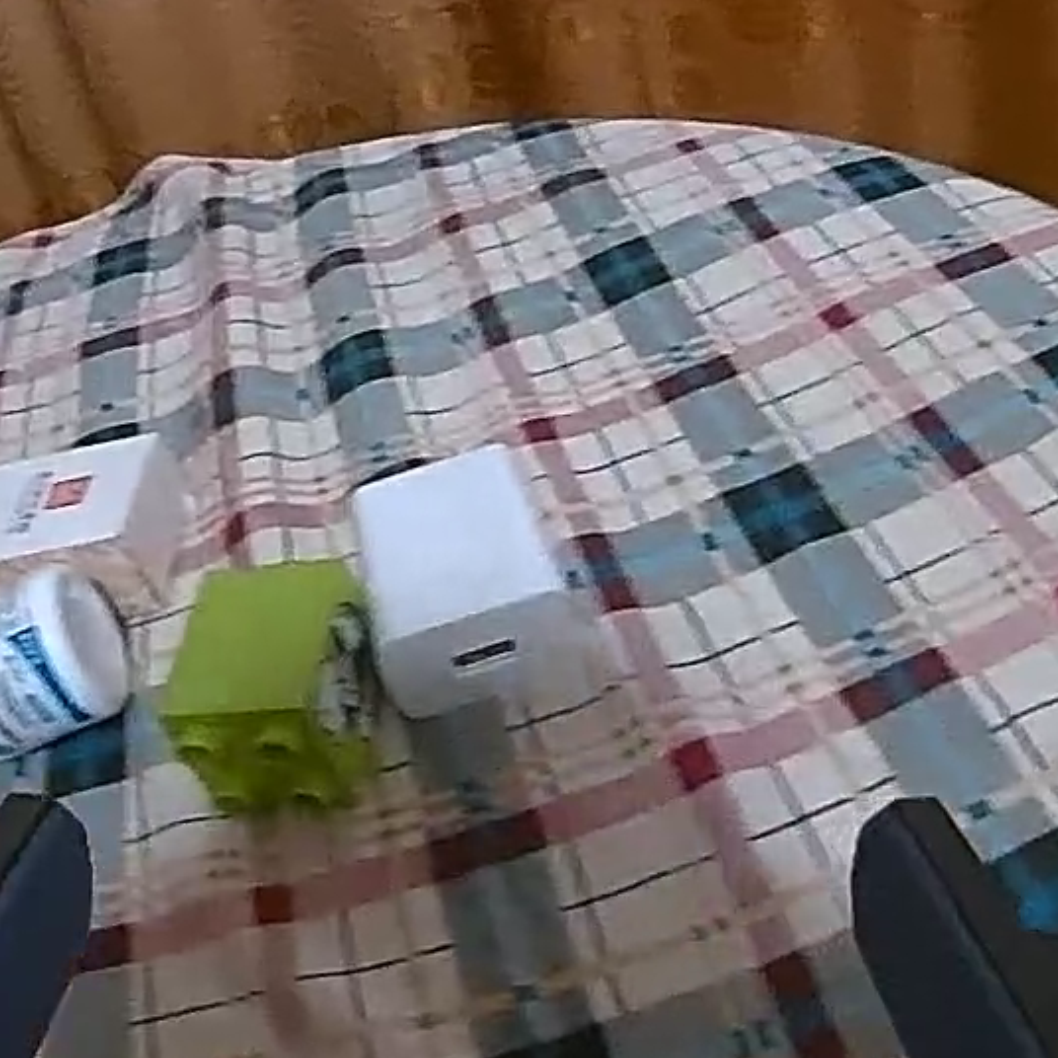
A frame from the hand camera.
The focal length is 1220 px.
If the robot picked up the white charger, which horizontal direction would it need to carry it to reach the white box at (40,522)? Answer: left
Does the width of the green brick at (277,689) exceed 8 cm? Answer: no
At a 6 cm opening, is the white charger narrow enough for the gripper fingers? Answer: yes
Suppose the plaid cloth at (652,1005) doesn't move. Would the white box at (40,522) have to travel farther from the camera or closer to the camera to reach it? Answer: closer
